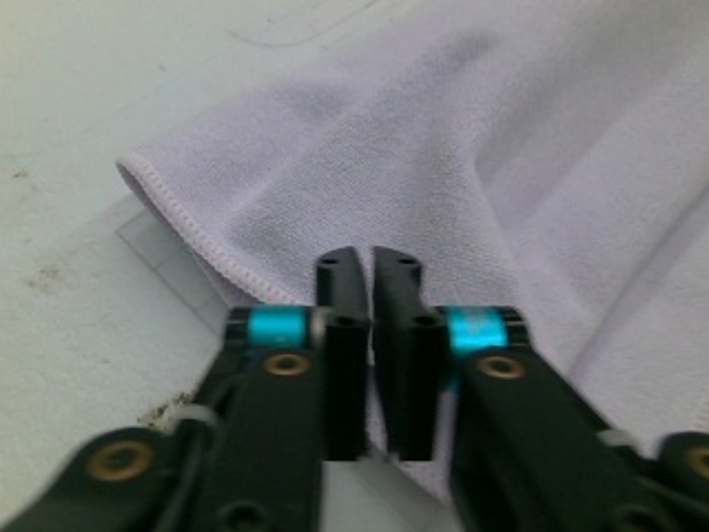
In this image, the depth of the spot at x=85, y=36 is roughly 237 millimeters.
From where the picture was taken, the spot at x=91, y=200 is about 180 millimeters away.
Comparing how far the spot at x=67, y=109 and the spot at x=260, y=244 are from the camera, the nearer is the spot at x=260, y=244.
The range from the camera to the spot at x=659, y=353 is 152 millimeters.
From the camera's viewpoint, the farther of the spot at x=169, y=107 and the spot at x=317, y=211 is the spot at x=169, y=107.
The distance separating the spot at x=67, y=109 and the spot at x=91, y=200 is roughly 59 millimeters.
